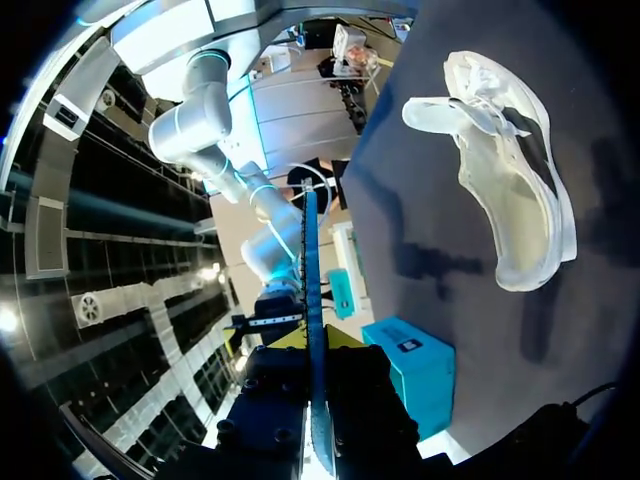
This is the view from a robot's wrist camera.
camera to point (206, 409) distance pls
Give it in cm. 384.8 centimeters, roughly.
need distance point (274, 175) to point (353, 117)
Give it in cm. Estimated: 125.3 centimeters.
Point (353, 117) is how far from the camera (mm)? About 2266 millimeters.
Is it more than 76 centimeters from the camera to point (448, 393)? No.
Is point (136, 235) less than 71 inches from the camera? No.
